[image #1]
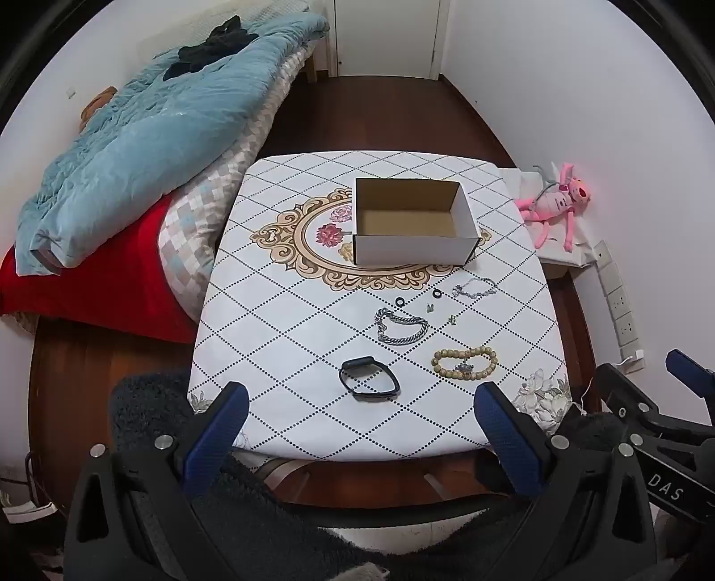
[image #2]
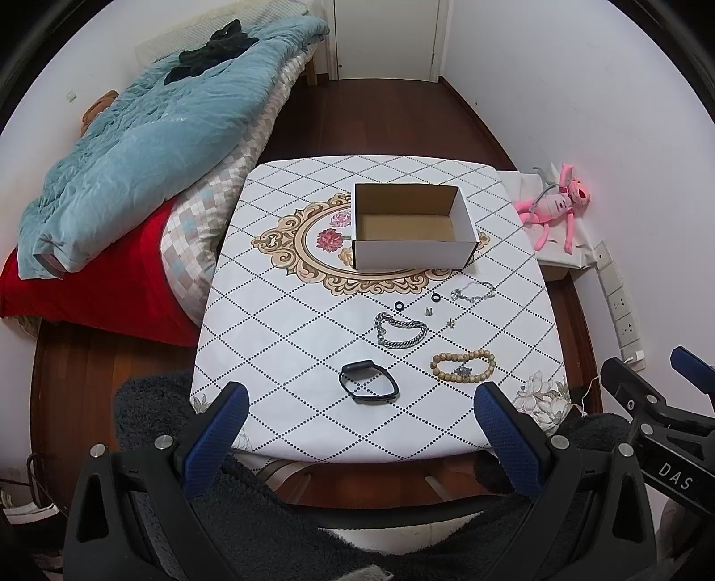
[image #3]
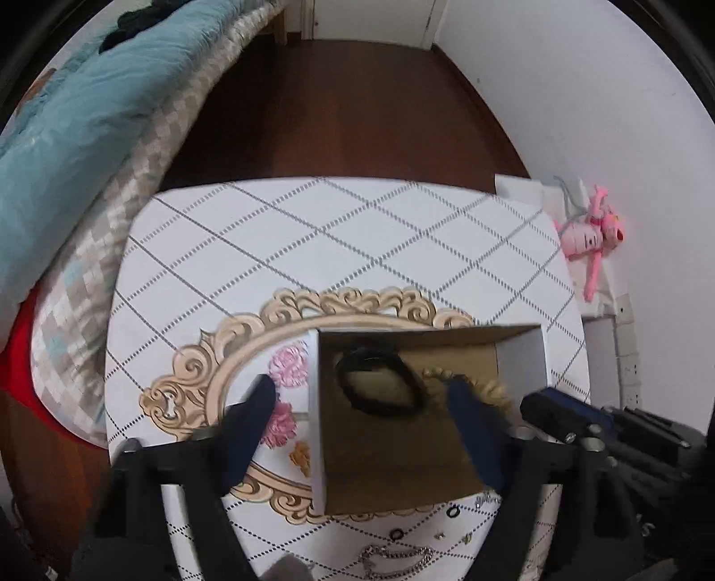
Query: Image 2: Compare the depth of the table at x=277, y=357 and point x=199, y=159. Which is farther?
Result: Point x=199, y=159
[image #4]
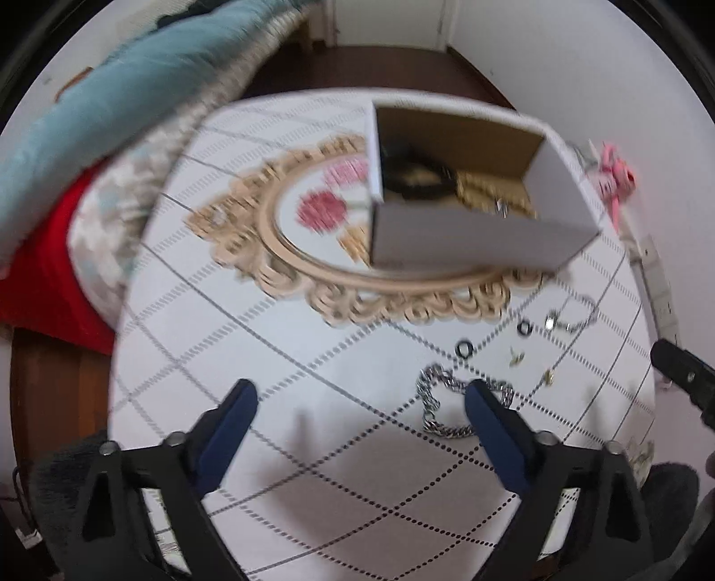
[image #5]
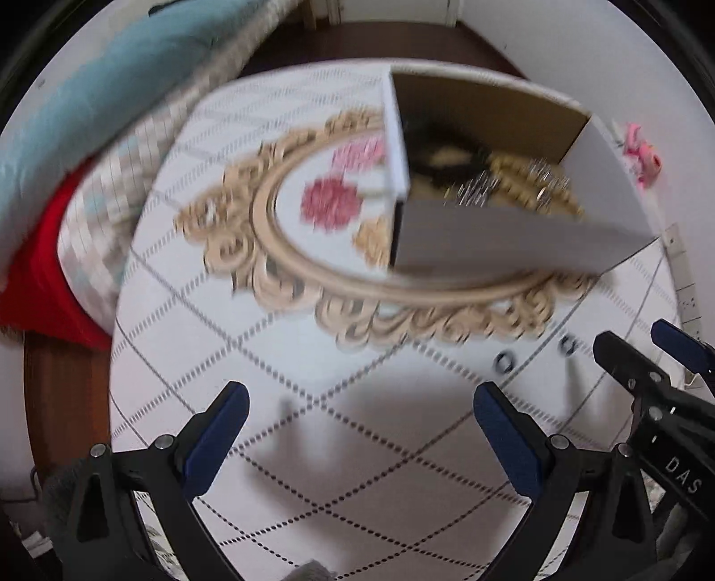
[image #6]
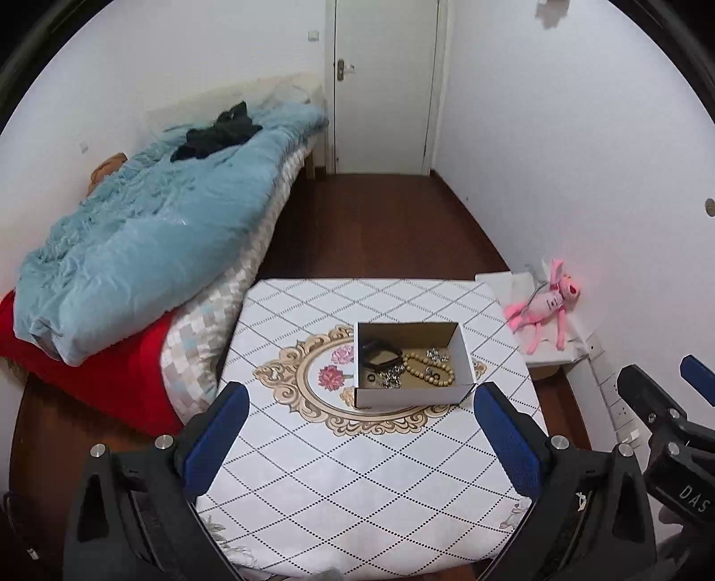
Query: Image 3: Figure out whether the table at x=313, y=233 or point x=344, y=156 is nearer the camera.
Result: The table at x=313, y=233
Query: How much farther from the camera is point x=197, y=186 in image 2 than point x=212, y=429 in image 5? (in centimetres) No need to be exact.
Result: 40 centimetres
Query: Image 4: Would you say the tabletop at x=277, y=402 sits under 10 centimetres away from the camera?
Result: Nope
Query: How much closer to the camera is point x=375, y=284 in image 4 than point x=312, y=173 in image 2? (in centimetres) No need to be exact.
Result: 32 centimetres
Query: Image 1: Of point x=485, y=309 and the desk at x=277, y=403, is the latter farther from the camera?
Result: Nope
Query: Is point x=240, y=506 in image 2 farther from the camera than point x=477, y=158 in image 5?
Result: Yep
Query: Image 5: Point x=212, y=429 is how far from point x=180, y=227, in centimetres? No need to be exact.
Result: 18 centimetres
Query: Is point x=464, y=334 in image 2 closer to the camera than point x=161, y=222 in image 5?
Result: Nope
